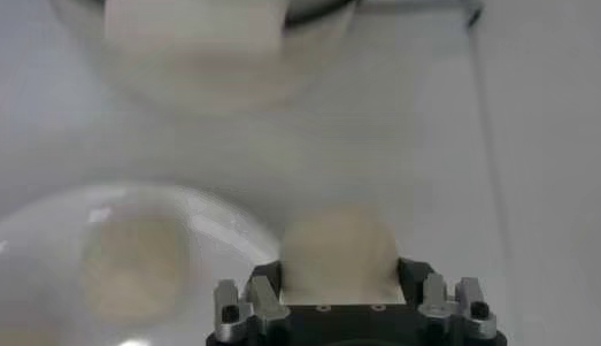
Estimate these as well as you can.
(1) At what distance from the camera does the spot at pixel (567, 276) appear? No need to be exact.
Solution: 16 in
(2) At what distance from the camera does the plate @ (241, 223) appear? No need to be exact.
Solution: 13 in
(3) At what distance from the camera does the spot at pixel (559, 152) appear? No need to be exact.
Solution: 17 in
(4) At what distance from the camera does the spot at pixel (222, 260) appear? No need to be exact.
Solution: 13 in
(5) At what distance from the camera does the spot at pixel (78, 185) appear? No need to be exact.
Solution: 13 in
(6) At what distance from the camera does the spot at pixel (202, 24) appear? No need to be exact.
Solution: 7 in
